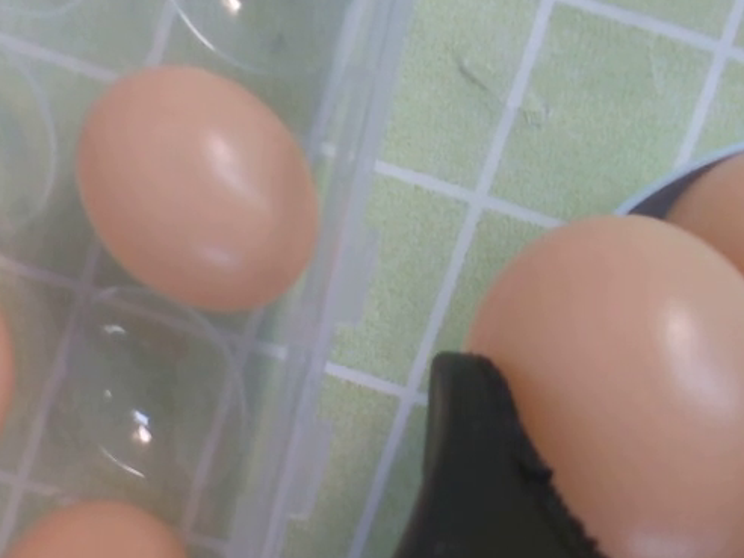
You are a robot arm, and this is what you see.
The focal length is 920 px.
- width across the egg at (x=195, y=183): 5.0 centimeters.
